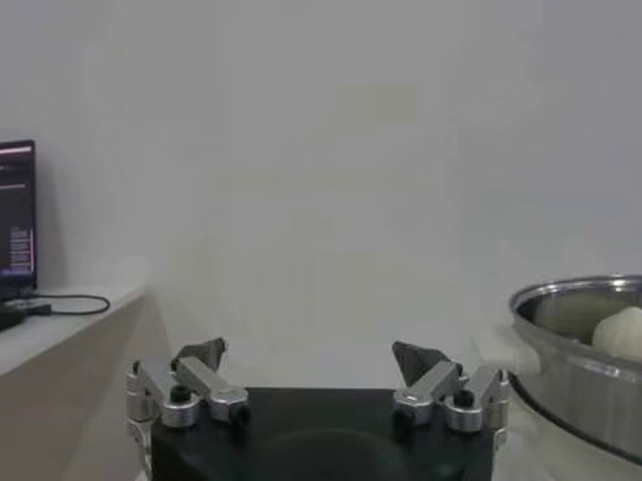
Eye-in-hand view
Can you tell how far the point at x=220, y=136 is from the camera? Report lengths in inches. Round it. Roughly 28 in from the viewpoint.
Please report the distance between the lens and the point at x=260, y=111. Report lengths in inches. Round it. I'd say 27 in.
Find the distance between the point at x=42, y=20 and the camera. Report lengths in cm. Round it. The point at x=42, y=20 sits about 71 cm away.
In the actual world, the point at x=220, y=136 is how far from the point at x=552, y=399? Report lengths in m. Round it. It comes to 0.58 m.
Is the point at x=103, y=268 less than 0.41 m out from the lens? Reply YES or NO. NO
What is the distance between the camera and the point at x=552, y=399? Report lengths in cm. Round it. The camera is 37 cm from the point at x=552, y=399.
